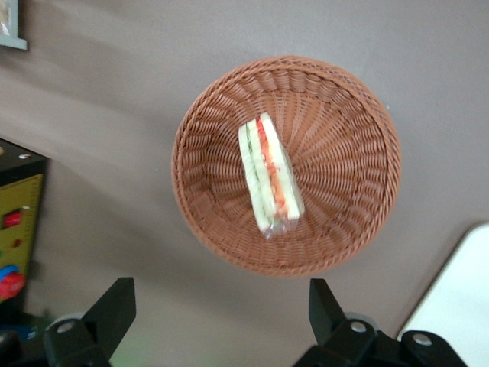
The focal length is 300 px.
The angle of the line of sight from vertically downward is 18 deg.
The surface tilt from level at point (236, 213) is 2 deg.
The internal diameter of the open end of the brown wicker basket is 275 millimetres.
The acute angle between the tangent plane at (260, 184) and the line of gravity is 45 deg.
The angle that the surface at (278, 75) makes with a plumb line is 30 deg.
